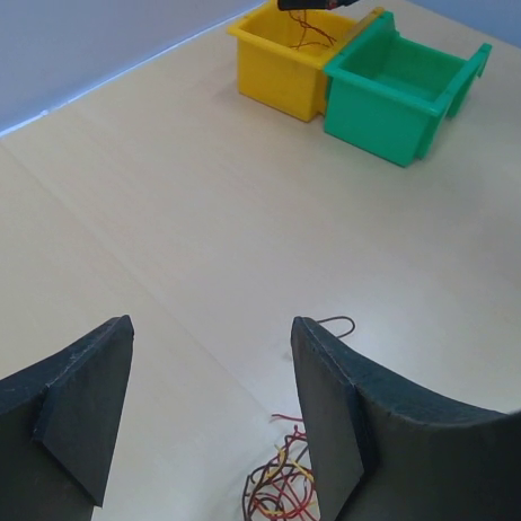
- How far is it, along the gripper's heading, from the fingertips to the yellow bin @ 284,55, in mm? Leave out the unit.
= 374
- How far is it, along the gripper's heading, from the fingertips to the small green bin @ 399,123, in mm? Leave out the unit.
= 302
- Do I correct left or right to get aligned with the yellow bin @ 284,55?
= right
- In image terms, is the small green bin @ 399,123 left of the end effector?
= No
